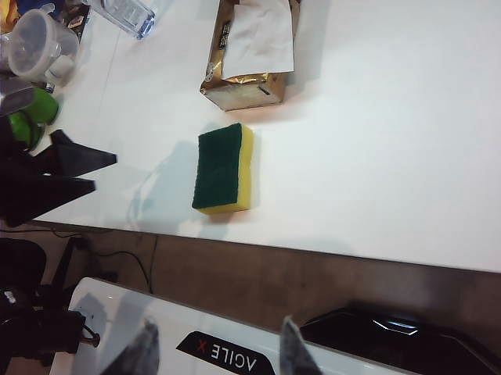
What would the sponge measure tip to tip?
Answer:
4.2 inches
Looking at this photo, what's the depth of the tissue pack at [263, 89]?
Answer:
16.4 inches
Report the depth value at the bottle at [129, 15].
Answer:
26.0 inches
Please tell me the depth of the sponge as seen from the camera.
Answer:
17.3 inches
